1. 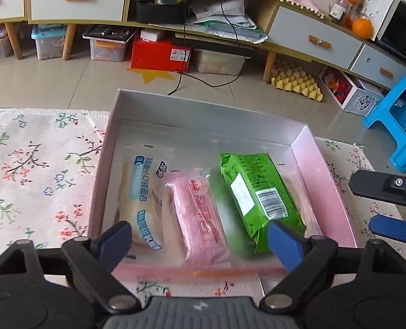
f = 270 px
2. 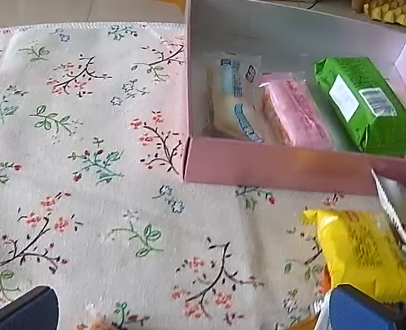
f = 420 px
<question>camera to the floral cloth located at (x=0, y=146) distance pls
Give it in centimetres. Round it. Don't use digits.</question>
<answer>twenty-nine centimetres</answer>
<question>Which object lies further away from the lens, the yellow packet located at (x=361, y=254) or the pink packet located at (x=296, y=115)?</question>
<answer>the pink packet</answer>
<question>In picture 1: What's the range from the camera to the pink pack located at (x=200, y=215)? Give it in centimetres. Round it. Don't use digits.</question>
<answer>twenty-two centimetres</answer>
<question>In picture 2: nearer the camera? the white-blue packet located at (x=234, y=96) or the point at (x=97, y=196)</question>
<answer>the point at (x=97, y=196)</answer>
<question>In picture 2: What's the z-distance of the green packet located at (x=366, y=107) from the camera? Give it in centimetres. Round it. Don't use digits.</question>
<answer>thirty-one centimetres</answer>
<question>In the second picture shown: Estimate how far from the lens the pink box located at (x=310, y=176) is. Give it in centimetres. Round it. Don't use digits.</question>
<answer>twenty-nine centimetres</answer>
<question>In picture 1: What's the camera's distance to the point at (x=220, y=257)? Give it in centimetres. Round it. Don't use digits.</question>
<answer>twenty-one centimetres</answer>
